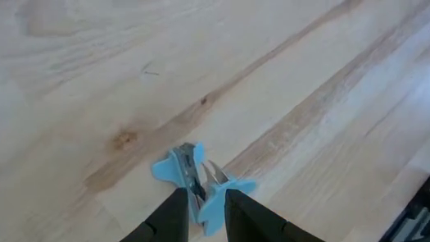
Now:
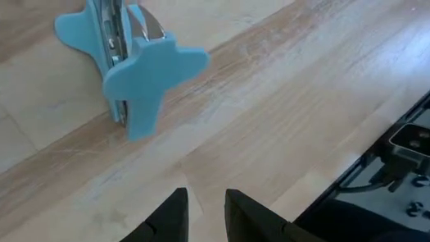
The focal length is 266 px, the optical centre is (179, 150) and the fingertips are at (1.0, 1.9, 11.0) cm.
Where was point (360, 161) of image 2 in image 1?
[406, 213]
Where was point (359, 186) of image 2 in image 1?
[413, 239]
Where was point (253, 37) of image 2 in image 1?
[276, 131]
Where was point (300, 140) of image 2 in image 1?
[336, 203]
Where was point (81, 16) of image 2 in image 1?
[168, 161]
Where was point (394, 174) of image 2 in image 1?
out of view
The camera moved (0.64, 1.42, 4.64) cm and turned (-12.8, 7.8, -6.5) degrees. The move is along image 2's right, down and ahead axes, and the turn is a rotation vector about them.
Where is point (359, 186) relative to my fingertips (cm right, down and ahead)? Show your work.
Same point in image 1: (413, 239)
Lens distortion: small
With the camera's turn undone = (413, 239) rotated by (12.8, -7.8, 6.5) degrees = (339, 191)
Parallax in x = 339 − 359 = -20 px
Pixels from centre = 339 − 179 = 160 px
Depth = (focal length × move right − pixels from centre × move ahead) / parallax = (266 × 0.64 − 160 × 4.64) / (-20) = (170.24 − 742.4) / (-20) = -572.16 / (-20) = 28.6 cm
Right of the camera ≈ 19.6 cm
Down from the camera ≈ 3.9 cm
From the fingertips = (right, down, depth) − fingertips = (19.6, 3.9, 28.6) − (1.0, 1.9, 11.0) = (18.6, 2.0, 17.6) cm
Between the fingers? no
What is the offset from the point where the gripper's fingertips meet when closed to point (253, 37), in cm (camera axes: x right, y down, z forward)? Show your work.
Same point in image 1: (276, 131)
Lens distortion: small
With the camera's turn undone = (276, 131) rotated by (12.8, -7.8, 6.5) degrees = (244, 81)
Parallax in y = 81 − 37 = 44 px
Pixels from centre = 81 − 150 = -69 px
Depth = (focal length × move down − pixels from centre × move ahead) / parallax = (266 × 1.42 − (-69) × 4.64) / 44 = (377.72 − (-320.16)) / 44 = 697.88 / 44 = 15.9 cm
Right of the camera = (x − centre x) × depth / focal length = (253 − 179) × 15.9 / 266 = 4.4 cm
Down from the camera = (y − centre y) × depth / focal length = (37 − 150) × 15.9 / 266 = -6.8 cm
From the fingertips = (right, down, depth) − fingertips = (4.4, -6.8, 15.9) − (1.0, 1.9, 11.0) = (3.4, -8.7, 4.9) cm
Between the fingers? no
